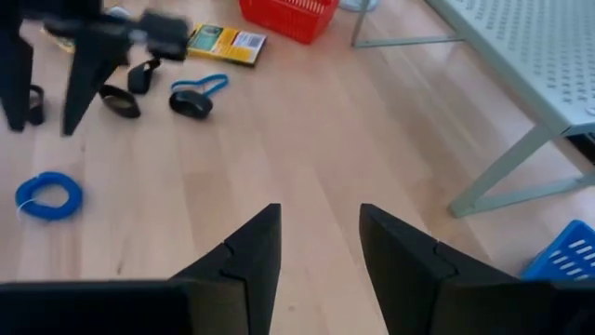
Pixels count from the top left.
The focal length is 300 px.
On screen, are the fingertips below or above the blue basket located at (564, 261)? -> above
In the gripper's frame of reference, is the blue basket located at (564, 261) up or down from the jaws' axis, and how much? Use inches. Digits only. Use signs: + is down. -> 5.5
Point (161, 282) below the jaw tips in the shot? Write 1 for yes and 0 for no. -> 1
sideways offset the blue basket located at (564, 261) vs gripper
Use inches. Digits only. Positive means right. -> 10.2
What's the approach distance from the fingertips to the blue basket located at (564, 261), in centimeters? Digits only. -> 15.2
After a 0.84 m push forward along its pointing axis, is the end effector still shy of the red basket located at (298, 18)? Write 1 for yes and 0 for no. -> 0
